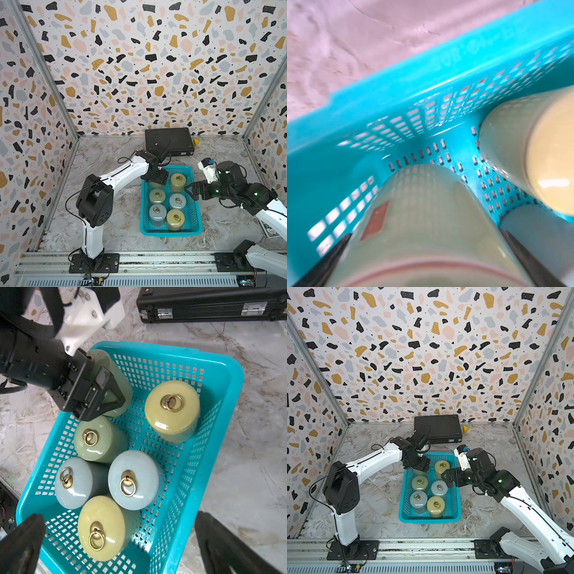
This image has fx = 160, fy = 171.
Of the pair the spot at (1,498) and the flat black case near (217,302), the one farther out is the spot at (1,498).
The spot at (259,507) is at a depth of 270 millimetres.
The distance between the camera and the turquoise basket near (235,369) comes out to 222 millimetres.
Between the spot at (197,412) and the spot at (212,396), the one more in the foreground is the spot at (197,412).
